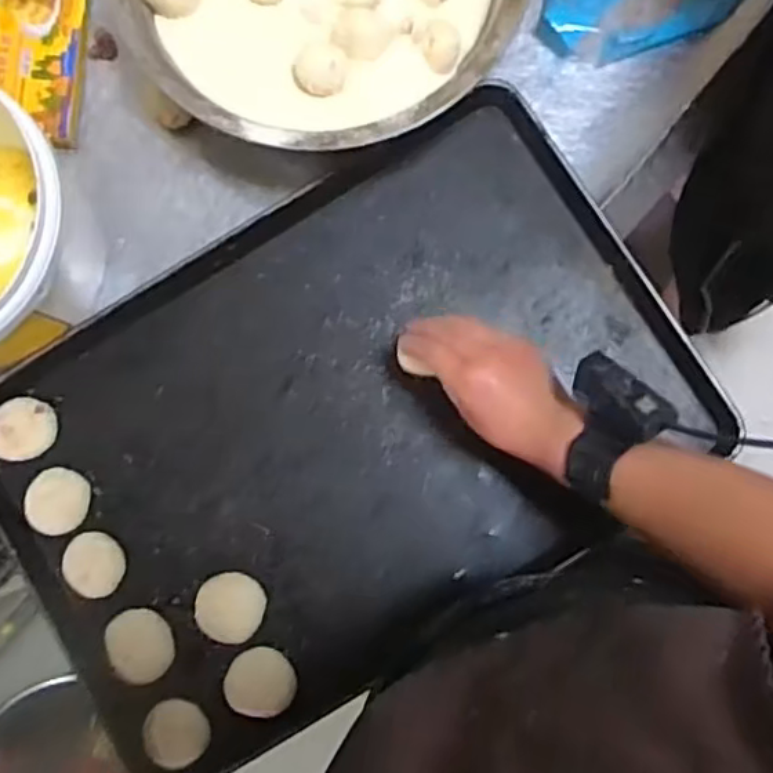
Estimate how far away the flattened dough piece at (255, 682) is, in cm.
69.6
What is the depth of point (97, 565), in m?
0.713
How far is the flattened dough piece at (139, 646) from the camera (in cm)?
70.7
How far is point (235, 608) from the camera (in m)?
0.707
